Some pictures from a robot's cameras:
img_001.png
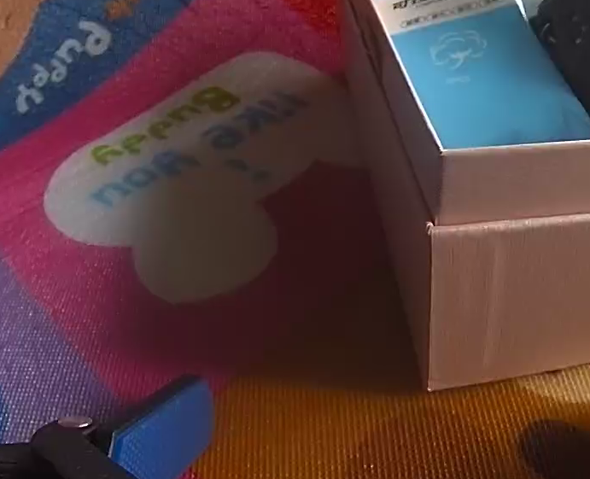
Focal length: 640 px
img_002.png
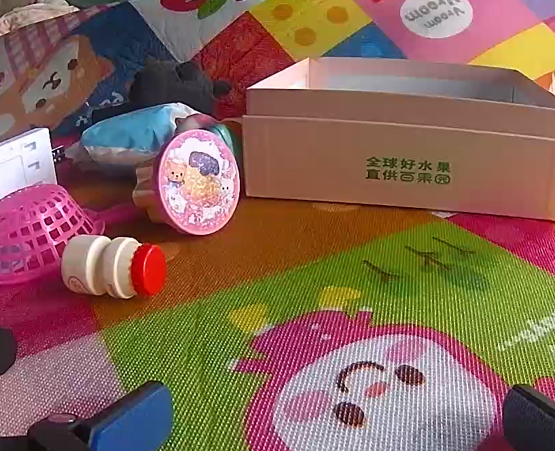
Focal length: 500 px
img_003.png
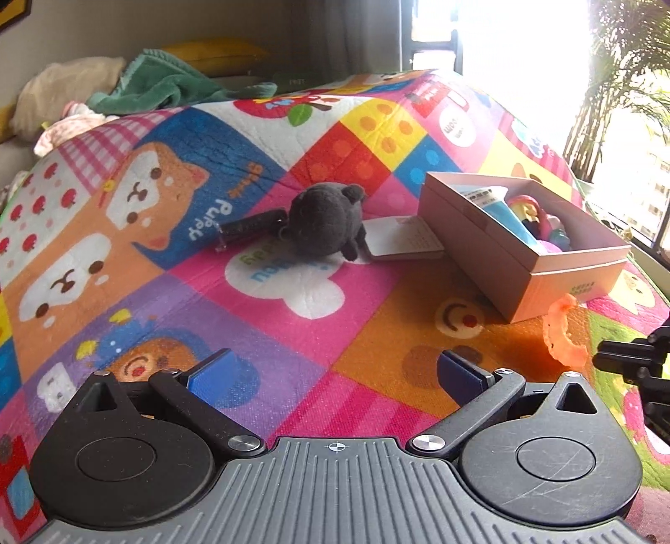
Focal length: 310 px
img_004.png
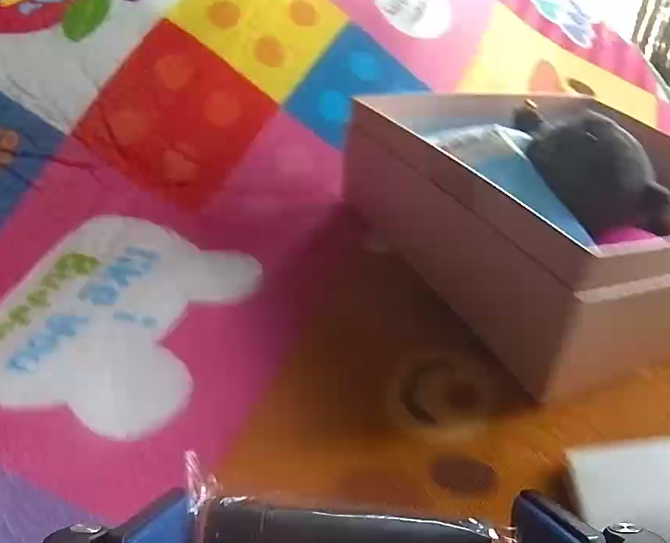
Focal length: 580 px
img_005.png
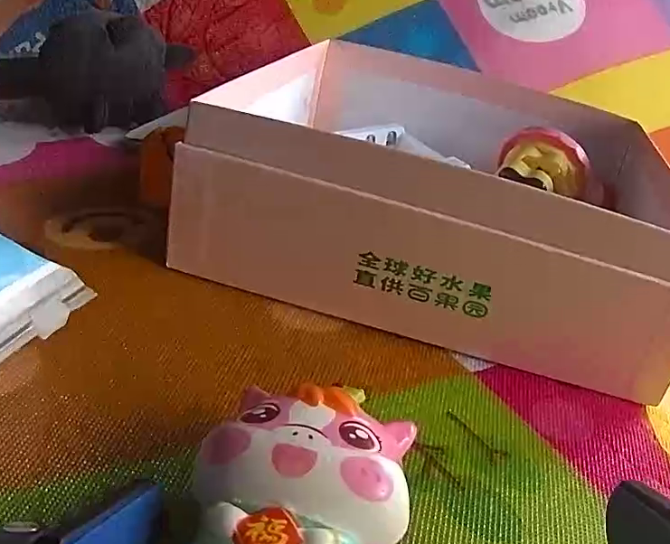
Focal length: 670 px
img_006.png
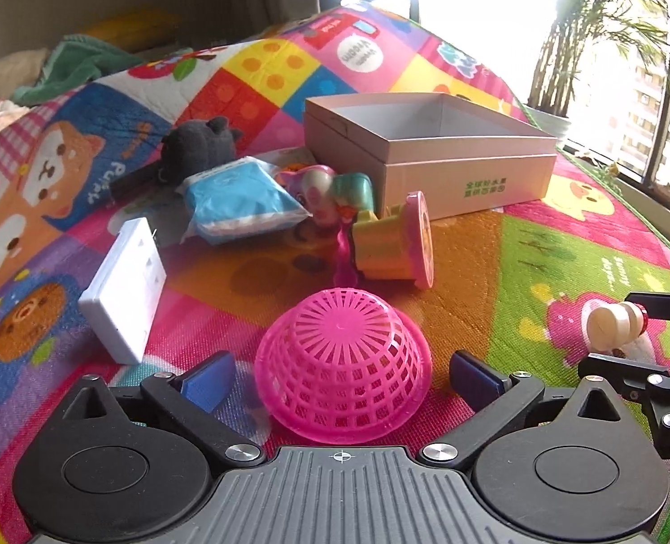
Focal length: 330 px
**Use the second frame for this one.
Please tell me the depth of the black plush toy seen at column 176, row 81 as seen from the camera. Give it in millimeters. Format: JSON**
{"estimate_mm": 439}

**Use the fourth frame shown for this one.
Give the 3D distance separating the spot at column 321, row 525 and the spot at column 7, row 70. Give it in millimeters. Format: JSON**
{"estimate_mm": 330}

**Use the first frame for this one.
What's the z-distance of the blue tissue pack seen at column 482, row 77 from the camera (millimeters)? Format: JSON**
{"estimate_mm": 189}

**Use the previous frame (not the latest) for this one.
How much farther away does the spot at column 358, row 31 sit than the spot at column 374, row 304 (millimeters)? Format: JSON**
{"estimate_mm": 212}

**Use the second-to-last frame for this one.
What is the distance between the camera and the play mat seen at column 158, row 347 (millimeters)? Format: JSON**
{"estimate_mm": 220}

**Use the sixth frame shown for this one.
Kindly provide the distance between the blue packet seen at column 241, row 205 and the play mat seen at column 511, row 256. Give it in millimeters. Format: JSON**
{"estimate_mm": 191}

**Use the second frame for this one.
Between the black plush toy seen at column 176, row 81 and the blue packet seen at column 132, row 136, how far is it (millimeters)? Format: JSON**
{"estimate_mm": 125}

